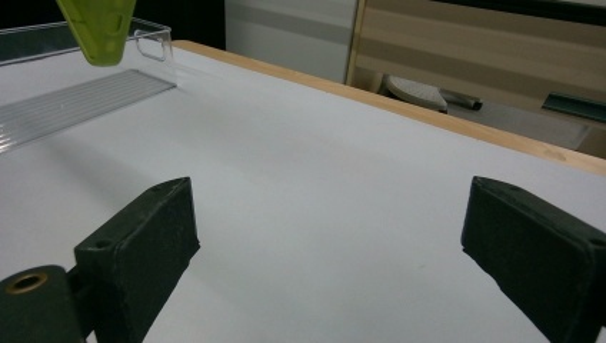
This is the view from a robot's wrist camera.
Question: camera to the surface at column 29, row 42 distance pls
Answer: Around 33.2cm.

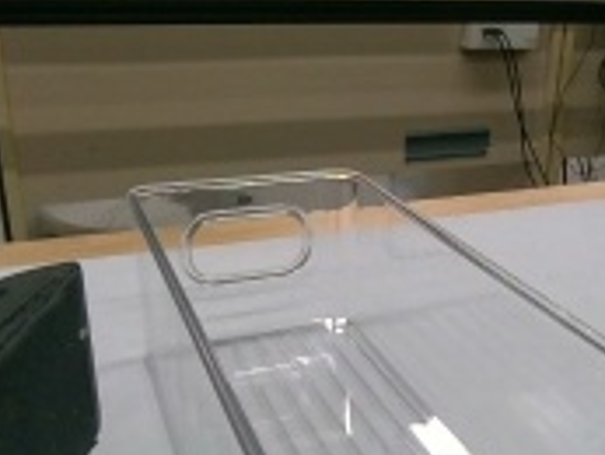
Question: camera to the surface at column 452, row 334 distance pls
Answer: Around 26.7cm.

